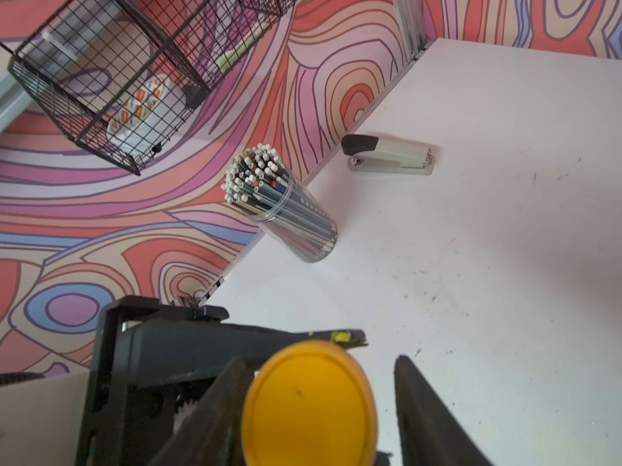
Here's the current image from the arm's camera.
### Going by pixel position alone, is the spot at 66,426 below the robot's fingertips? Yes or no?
Yes.

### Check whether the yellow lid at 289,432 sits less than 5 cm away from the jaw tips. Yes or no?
Yes.

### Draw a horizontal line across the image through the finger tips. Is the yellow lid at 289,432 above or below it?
Below.

